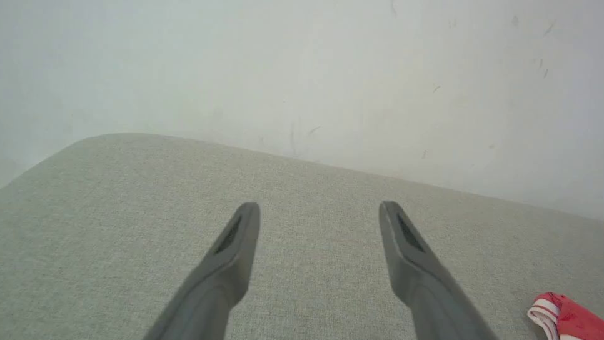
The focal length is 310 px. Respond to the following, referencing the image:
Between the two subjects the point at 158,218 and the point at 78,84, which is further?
the point at 78,84

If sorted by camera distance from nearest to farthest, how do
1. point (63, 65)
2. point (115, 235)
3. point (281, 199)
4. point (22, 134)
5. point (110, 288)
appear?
point (110, 288) < point (115, 235) < point (281, 199) < point (63, 65) < point (22, 134)

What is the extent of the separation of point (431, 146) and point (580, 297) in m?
0.36

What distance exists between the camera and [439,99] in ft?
1.77

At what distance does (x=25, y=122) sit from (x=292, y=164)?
1.884 ft

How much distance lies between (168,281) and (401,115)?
46.8 centimetres

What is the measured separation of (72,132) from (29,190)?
1.224ft

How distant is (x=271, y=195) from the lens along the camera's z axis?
14.12 inches

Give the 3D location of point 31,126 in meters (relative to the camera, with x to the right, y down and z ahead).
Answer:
(-0.538, -0.087, 0.642)

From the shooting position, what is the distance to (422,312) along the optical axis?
0.07 meters

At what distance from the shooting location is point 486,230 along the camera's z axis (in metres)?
0.35

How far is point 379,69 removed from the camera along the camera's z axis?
521mm

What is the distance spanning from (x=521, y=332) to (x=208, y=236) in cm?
27.7

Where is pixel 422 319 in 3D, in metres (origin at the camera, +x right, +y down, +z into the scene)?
(0.027, 0.034, 0.067)

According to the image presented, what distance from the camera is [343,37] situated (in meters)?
0.50

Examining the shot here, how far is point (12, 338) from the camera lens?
0.20m

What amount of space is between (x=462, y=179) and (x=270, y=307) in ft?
1.77

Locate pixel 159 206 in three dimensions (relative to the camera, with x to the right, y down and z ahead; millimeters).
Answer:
(-140, 36, 317)

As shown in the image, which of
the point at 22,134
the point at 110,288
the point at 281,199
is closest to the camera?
the point at 110,288

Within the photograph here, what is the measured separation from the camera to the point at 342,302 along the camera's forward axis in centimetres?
23.9

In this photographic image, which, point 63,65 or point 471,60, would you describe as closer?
point 471,60

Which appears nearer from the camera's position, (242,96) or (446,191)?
(446,191)

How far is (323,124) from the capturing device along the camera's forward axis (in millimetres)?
584
